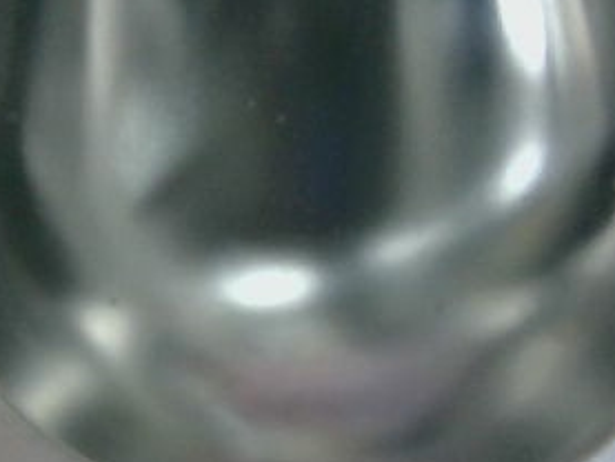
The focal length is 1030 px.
Quick check: how far is the spot at pixel (158,316) from the spot at pixel (391,152) in mm?
about 37 millimeters
How much distance separates the camera from the spot at pixel (158,316) in mm?
about 124 millimeters
Range to the spot at pixel (596,298) in mm?
about 134 millimeters
The spot at pixel (76,283) — depth in mm?
about 121 millimeters
Is the spot at pixel (391,152) nearer than 100 millimeters to the camera or not? (yes/no)
no
